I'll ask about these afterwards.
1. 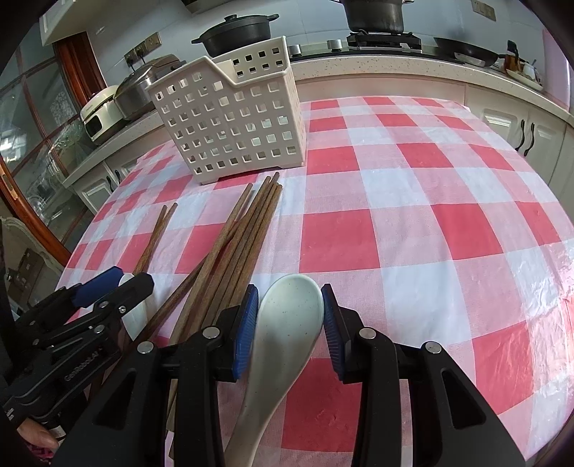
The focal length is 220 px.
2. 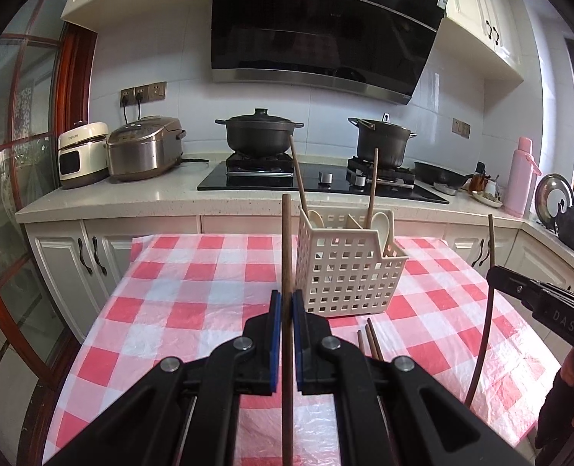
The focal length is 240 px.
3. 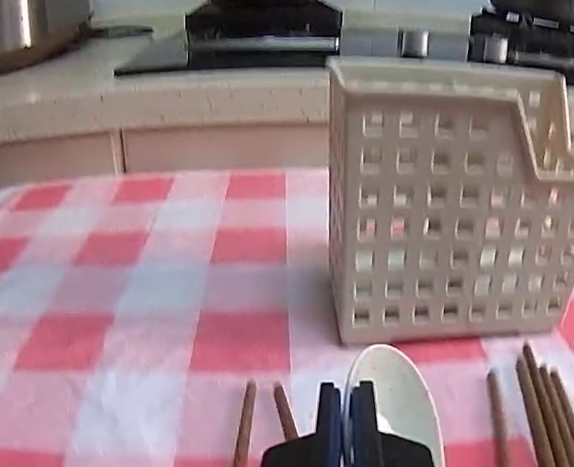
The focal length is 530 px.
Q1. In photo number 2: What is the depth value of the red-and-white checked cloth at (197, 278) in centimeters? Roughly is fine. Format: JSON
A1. {"value_cm": 40}

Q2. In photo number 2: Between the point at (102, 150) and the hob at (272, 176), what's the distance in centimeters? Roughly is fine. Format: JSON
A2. {"value_cm": 69}

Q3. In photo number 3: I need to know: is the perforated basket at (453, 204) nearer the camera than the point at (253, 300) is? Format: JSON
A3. {"value": true}

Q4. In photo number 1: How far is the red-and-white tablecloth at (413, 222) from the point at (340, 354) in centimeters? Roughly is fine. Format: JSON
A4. {"value_cm": 13}

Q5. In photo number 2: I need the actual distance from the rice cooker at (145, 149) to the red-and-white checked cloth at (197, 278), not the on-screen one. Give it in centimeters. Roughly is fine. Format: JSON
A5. {"value_cm": 51}

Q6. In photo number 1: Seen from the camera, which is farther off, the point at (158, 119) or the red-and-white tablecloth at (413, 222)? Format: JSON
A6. {"value": "point at (158, 119)"}

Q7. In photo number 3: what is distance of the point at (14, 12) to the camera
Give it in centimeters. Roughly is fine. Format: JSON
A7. {"value_cm": 65}

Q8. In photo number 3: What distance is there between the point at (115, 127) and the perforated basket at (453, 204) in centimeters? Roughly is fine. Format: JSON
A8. {"value_cm": 37}

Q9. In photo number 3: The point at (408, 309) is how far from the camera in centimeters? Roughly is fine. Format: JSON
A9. {"value_cm": 28}

